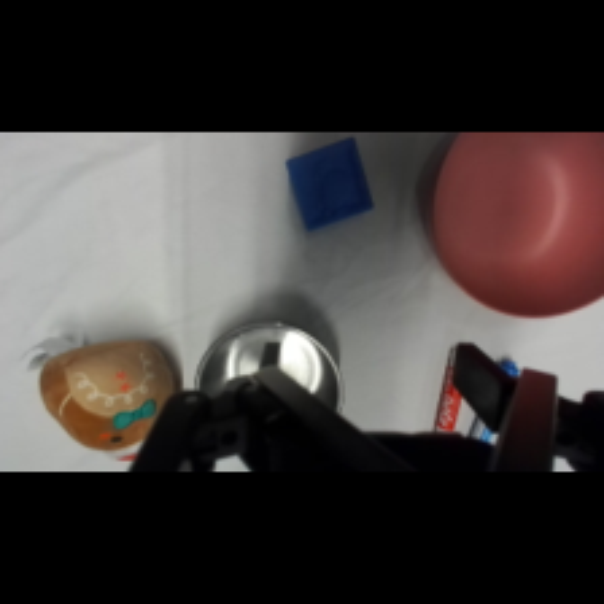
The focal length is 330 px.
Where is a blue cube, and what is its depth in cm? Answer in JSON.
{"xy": [330, 182], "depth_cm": 25.5}
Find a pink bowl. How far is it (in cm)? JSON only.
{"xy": [524, 222], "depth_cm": 30.2}
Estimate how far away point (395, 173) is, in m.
0.299
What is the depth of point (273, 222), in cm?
30.8
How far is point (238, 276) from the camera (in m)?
0.319
